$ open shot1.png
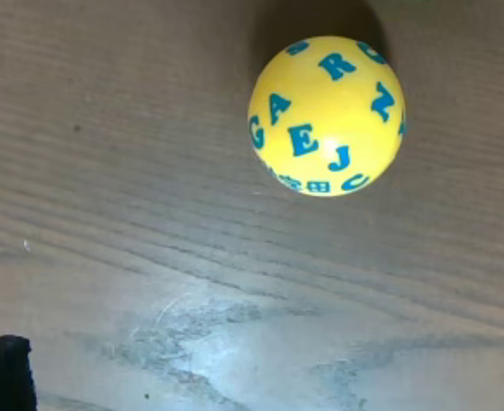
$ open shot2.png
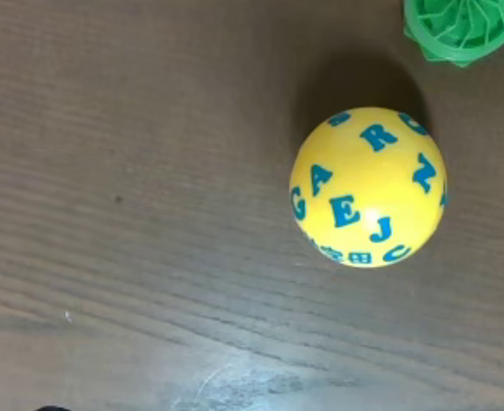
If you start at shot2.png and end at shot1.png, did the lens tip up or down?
Down
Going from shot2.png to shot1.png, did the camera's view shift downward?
Yes
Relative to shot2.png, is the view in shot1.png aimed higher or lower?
Lower
